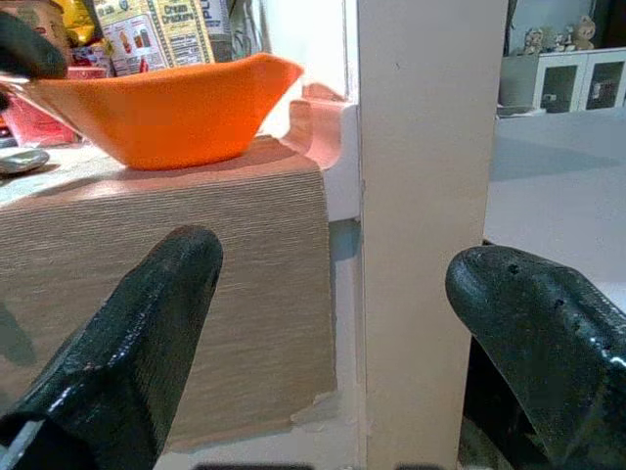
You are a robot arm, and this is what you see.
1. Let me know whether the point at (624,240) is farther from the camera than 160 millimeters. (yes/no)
Yes.
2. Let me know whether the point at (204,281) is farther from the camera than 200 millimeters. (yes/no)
No.
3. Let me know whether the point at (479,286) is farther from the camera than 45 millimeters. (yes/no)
Yes.
